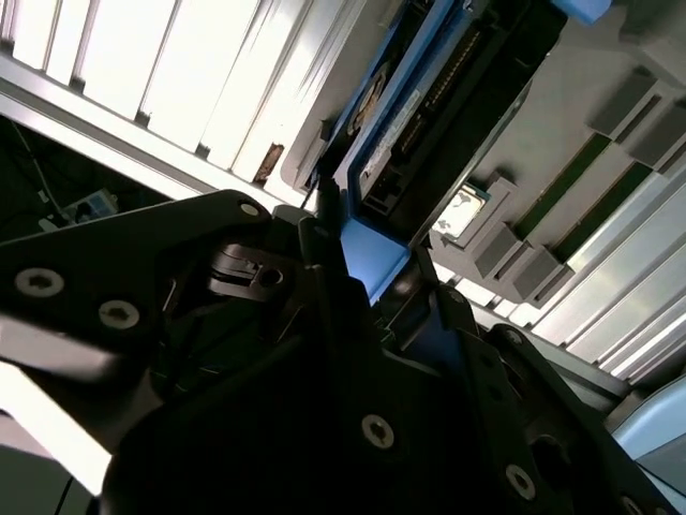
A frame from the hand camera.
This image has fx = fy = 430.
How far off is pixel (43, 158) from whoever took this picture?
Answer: about 1101 millimeters
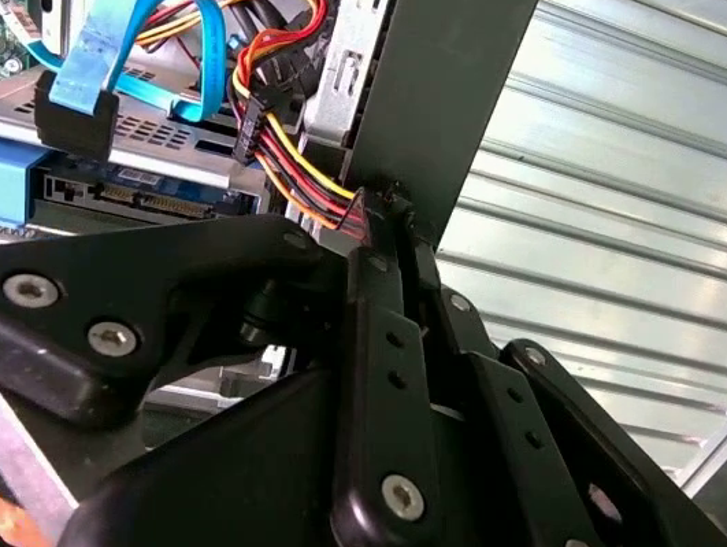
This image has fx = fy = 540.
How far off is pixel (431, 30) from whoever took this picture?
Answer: about 145 millimeters
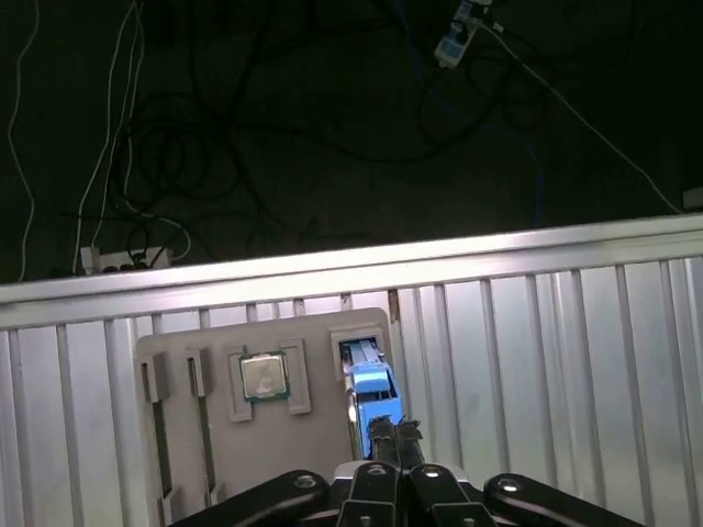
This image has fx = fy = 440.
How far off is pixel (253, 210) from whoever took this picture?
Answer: about 1199 millimeters
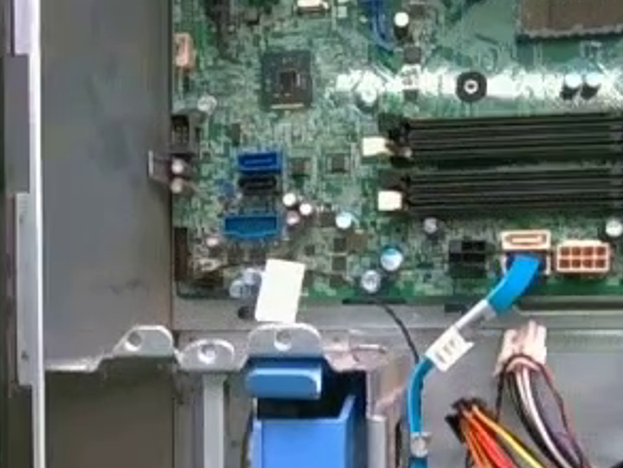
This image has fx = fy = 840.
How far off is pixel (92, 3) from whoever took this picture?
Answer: about 296 millimeters
